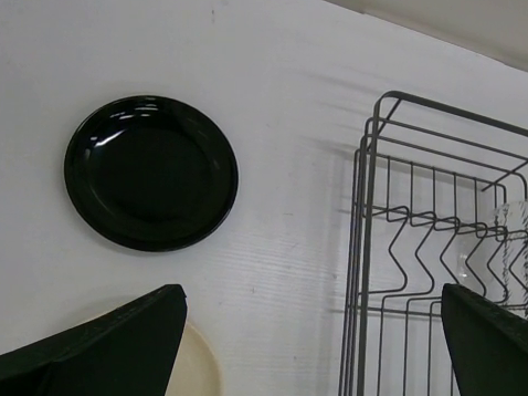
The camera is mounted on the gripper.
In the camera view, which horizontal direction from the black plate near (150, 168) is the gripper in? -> Right.
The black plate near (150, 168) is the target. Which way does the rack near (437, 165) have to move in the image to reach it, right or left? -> Left.
